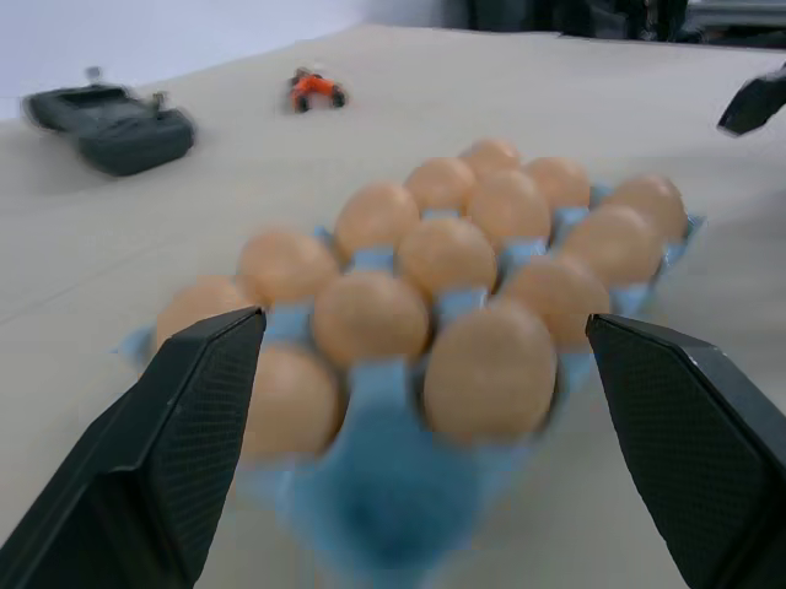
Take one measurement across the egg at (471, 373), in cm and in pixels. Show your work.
Physical span ≈ 3.8 cm
Edges: (426, 373), (555, 373)
Span in pixels = 555 - 426 = 129 px
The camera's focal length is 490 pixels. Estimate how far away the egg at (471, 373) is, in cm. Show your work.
Depth = focal length × physical span / span in pixels = 490 × 3.8 / 129 = 14.4 cm
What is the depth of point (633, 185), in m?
0.24
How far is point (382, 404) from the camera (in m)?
0.14
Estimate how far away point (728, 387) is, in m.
0.07
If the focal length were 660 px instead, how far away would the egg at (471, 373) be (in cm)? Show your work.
Depth = focal length × physical span / span in pixels = 660 × 3.8 / 129 = 19.4 cm
